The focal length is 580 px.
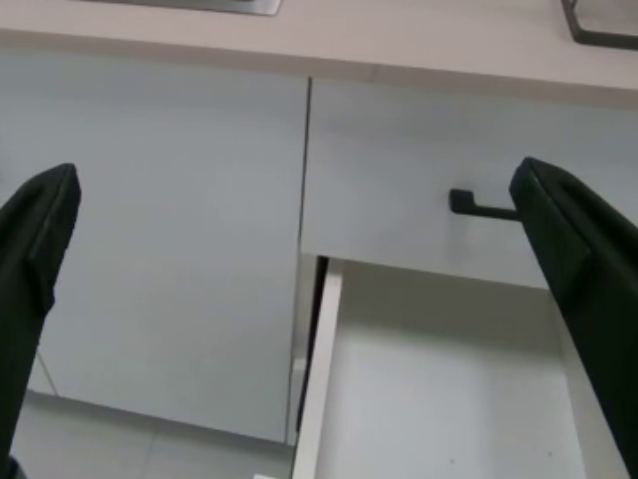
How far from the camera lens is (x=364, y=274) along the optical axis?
2.687ft

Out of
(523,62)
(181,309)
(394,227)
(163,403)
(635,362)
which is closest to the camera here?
(635,362)

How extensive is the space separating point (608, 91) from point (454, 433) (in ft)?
1.356

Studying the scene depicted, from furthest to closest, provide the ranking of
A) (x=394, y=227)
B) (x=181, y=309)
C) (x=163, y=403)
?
1. (x=163, y=403)
2. (x=181, y=309)
3. (x=394, y=227)

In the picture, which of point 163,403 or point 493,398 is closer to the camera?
point 493,398

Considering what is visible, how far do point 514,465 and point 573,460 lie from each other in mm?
67

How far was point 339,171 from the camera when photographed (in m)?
0.544

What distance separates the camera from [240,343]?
2.430ft

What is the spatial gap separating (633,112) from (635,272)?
430mm

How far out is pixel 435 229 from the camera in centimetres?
58.1

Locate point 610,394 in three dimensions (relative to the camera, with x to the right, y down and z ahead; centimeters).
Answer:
(4.9, 2.6, 10.6)

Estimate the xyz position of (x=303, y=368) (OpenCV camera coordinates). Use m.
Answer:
(-0.023, 0.165, 0.761)

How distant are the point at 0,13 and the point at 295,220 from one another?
330 mm

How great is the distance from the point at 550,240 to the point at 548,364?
2.288 feet

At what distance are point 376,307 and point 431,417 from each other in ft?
0.516

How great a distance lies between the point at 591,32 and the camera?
0.492 meters

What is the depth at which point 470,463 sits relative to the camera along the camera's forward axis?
670mm

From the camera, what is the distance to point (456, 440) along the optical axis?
0.686 metres

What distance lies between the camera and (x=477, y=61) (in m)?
0.463

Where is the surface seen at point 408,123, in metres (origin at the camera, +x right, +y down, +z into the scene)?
(0.073, -0.098, 0.502)

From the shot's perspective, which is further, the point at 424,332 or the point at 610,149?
the point at 424,332

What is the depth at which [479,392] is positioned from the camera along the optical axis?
0.729 meters

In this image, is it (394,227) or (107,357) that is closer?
(394,227)
